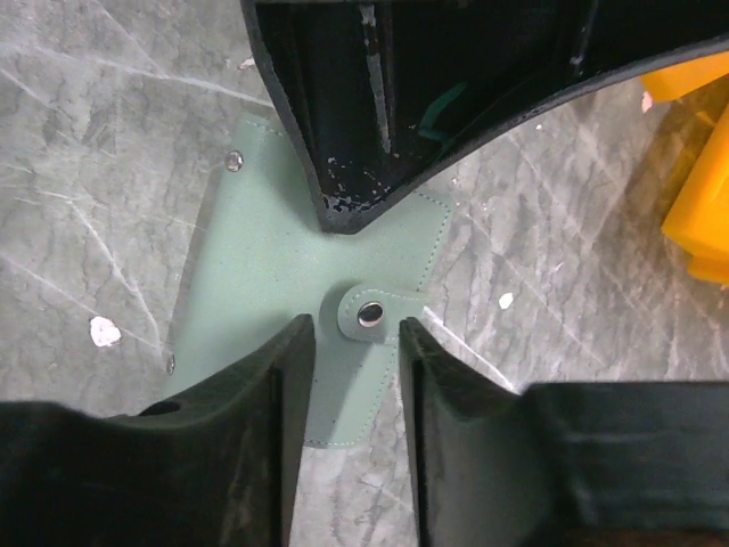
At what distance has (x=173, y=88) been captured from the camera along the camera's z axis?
14.1cm

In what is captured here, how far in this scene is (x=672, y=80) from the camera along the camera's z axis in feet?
0.530

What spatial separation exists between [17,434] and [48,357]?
0.461ft

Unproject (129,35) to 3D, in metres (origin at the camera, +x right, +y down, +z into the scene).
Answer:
(-0.074, -0.071, 0.134)

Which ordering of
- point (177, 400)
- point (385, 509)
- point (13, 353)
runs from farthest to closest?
point (385, 509), point (13, 353), point (177, 400)

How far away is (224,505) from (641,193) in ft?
0.734

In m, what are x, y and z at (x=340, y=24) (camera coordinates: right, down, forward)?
(-0.007, -0.050, 0.090)

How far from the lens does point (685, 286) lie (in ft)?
0.786

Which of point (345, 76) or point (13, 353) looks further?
point (13, 353)

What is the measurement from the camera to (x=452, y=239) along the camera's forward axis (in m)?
0.186

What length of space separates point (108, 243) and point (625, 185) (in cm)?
21.8

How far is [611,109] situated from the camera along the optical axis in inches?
7.79

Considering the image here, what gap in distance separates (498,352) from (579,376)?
0.054m

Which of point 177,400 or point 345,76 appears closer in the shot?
point 177,400

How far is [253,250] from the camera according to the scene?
147mm

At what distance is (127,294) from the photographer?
0.150m

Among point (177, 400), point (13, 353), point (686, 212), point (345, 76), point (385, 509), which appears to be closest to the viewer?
point (177, 400)

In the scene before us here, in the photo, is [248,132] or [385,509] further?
[385,509]

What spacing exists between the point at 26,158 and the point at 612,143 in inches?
8.86

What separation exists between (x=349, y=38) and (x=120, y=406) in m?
0.144

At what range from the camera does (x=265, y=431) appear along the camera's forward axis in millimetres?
89

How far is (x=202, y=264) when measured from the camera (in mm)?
149

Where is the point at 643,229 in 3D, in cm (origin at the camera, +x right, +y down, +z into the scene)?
(13.4, -2.0, 22.0)
